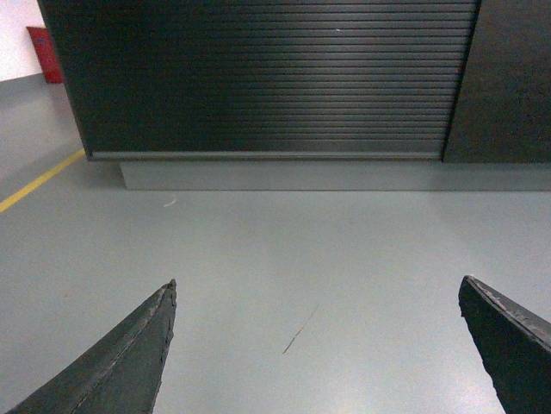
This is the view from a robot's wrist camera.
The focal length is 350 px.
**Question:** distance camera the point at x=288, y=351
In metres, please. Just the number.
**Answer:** 0.763

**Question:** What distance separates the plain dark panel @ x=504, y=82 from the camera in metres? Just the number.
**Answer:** 1.103

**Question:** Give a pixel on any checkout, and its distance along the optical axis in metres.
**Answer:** Not in the image.

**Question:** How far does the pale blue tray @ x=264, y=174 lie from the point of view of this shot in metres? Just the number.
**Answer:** Pale blue tray not found.

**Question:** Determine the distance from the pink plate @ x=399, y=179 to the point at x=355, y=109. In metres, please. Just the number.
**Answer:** Not in view.

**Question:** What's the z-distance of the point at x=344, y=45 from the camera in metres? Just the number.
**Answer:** 1.091

